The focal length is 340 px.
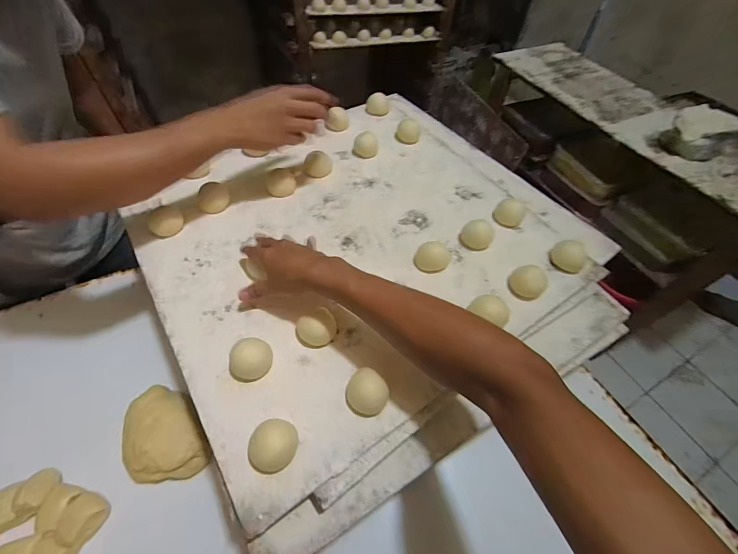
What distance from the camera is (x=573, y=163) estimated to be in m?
1.248

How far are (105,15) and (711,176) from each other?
2.144 meters

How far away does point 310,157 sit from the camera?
1.996 feet

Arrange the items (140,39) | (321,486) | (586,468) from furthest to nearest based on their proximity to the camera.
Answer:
1. (140,39)
2. (321,486)
3. (586,468)

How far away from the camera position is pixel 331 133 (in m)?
0.684

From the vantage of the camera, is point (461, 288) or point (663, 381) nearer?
point (461, 288)

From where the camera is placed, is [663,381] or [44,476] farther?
[663,381]

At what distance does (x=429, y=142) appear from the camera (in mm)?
682

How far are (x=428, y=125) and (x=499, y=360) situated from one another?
0.586 m

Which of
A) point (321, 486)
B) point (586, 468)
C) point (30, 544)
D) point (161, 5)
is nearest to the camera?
point (586, 468)

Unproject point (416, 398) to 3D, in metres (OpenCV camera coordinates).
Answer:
(0.055, 0.140, 0.393)

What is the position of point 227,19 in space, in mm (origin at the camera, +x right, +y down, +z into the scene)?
(-544, -987, 1304)

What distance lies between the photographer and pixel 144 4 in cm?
122.9

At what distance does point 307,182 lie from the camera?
1.972 feet

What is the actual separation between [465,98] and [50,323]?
5.445 feet

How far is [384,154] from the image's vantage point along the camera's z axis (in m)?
0.647

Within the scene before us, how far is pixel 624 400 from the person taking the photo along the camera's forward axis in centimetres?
150.6

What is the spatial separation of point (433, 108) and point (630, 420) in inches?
62.47

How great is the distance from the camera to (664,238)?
3.304 feet

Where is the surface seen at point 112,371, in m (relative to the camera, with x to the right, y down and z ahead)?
(-0.518, 0.192, 0.687)

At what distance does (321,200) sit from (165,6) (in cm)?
124.9

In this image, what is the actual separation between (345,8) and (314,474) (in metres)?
1.358

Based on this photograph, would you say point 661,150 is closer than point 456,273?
No
